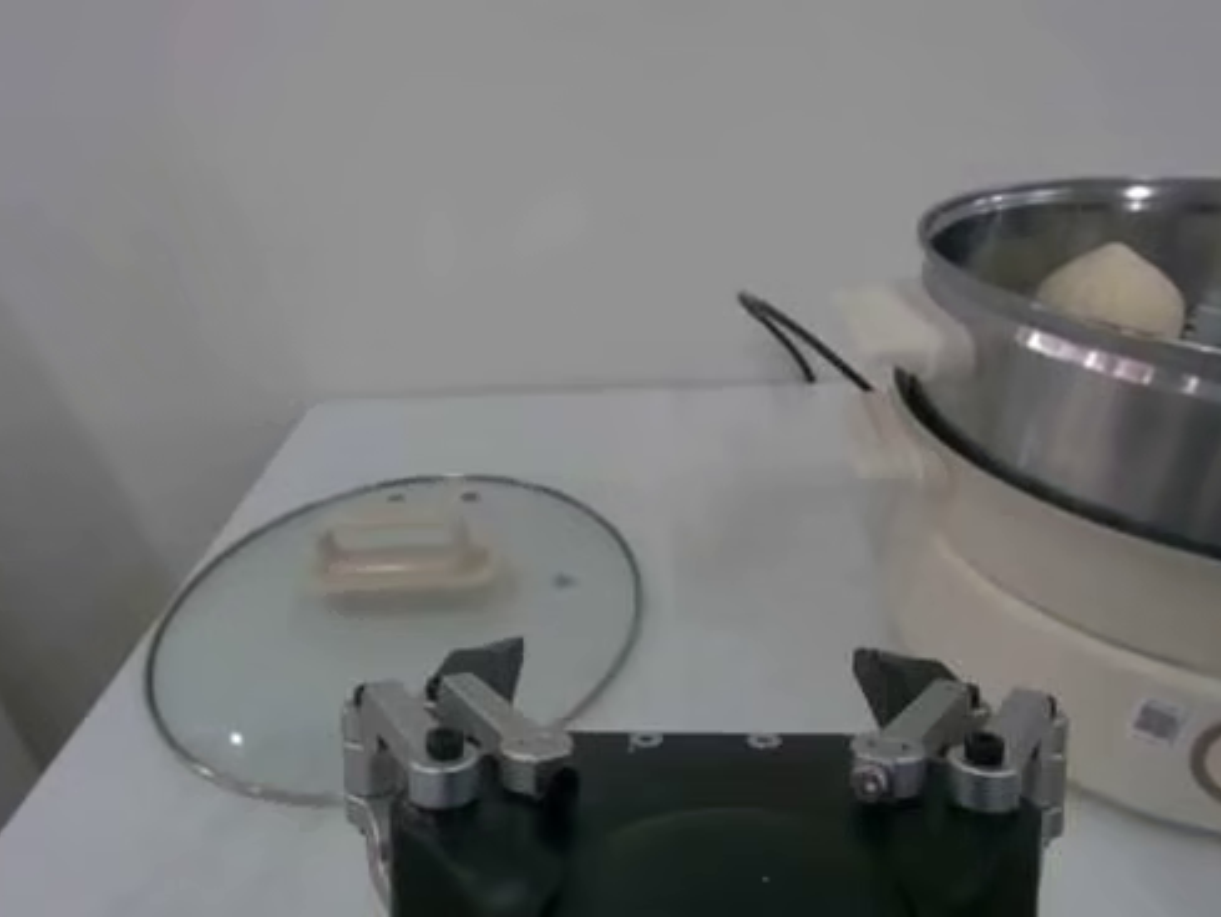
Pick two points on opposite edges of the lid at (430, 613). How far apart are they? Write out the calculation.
Actual span ≈ 28.5 cm
Opposite edges: (153, 717), (625, 541)
Apparent span = √((625 - 153)² + (717 - 541)²) = 504 px
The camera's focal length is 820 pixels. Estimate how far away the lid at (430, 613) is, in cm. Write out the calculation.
Distance = focal length · actual span / apparent span = 820 · 28.5 / 504 = 46.4 cm
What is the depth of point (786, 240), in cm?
69.5
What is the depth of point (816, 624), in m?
0.48
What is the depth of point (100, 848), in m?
0.37
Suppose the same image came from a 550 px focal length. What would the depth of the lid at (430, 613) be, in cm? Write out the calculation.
Distance = focal length · actual span / apparent span = 550 · 28.5 / 504 = 31.1 cm
